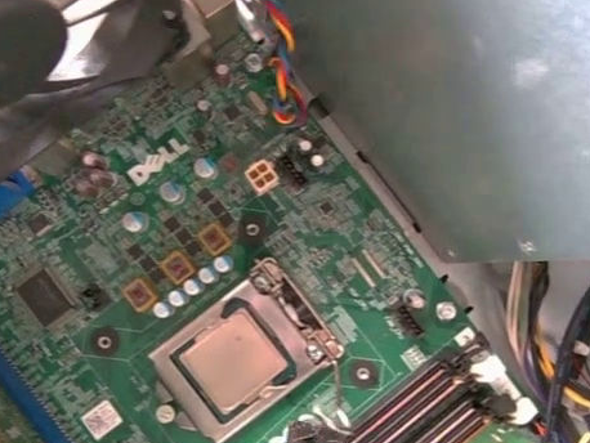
### i need the depth for pixel (348, 184)
(in centimetres) Round it.
22 centimeters.

### How far apart, point to point, are pixel (271, 411) and pixel (130, 125) (centimetres)? Round it.
13 centimeters.

### Which is nearer in depth, pixel (92, 44) or pixel (130, 125)?
Pixel (92, 44).

### Could you check which is nearer to the camera, pixel (499, 120) or pixel (271, 411)?
Pixel (499, 120).

### what depth is pixel (77, 138) at
(in centimetres) Round it.
21 centimeters.

